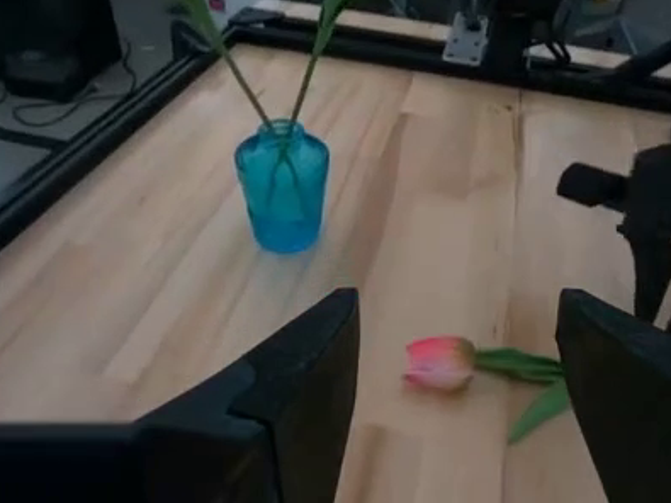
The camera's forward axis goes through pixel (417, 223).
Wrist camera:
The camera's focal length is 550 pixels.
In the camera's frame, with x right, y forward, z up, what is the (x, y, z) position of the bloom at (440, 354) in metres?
(0.016, 0.366, -0.088)
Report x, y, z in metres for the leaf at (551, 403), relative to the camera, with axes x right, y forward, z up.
(0.088, 0.359, -0.118)
